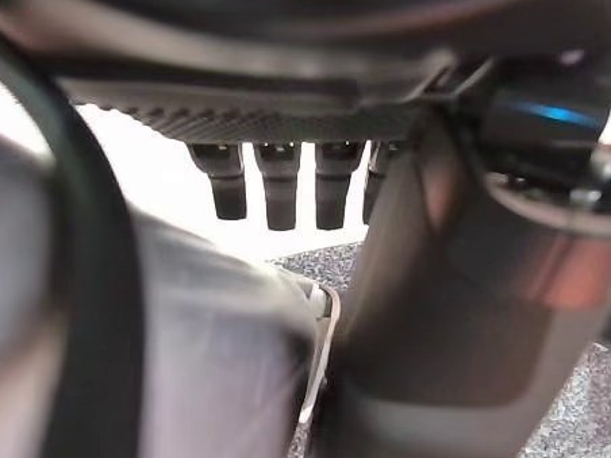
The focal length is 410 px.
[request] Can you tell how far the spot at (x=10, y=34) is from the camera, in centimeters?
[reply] 6.1 centimeters
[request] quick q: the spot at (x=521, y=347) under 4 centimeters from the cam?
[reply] no
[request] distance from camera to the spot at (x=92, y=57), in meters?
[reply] 0.064 meters
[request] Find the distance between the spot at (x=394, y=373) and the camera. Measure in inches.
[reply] 3.7 inches
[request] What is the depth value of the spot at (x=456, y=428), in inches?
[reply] 3.7 inches
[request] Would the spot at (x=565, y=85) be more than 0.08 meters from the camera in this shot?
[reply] no
